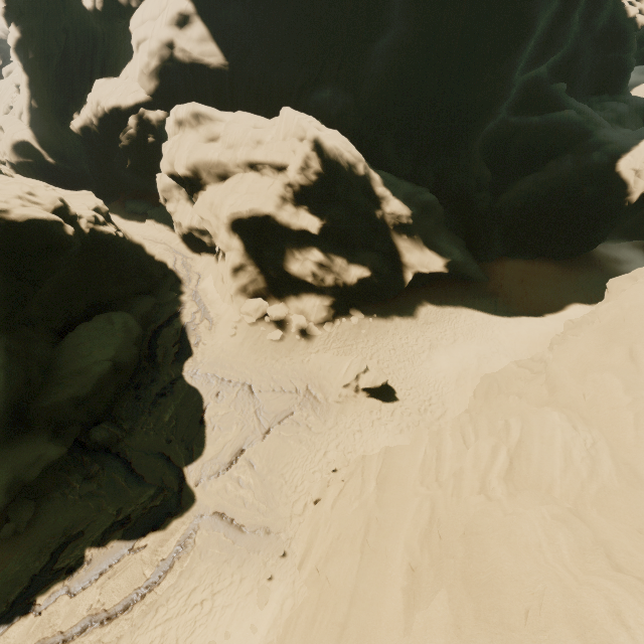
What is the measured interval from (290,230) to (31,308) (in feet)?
48.8

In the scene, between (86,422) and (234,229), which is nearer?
(86,422)

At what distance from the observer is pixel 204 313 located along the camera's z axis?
73.5 ft

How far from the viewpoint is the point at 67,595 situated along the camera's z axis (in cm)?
1097

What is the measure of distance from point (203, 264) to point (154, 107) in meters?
15.4

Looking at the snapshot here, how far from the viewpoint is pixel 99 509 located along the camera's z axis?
1285 cm

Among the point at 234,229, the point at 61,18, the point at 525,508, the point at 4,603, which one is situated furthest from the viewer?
the point at 61,18

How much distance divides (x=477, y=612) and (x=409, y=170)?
1268 inches

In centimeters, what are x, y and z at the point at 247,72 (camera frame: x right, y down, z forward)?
(-666, -2213, 2861)

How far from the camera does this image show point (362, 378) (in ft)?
60.5

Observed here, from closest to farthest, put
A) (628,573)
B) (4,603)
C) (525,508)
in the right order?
(628,573) → (525,508) → (4,603)

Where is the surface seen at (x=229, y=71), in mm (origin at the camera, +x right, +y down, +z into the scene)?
(-8064, -21901, 28203)

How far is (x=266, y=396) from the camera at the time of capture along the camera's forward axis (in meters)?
17.9

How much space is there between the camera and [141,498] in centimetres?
1330

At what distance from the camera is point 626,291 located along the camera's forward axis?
13422 millimetres

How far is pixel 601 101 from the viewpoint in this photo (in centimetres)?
3759

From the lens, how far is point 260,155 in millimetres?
22484

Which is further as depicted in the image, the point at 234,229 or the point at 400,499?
the point at 234,229

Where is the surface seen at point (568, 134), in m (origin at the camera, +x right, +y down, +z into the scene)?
(23.24, -17.73, 30.42)

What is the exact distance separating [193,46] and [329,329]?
26.9 meters

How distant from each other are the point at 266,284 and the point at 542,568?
19.5 metres

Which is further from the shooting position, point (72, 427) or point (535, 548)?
point (72, 427)

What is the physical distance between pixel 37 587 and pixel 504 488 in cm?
1575
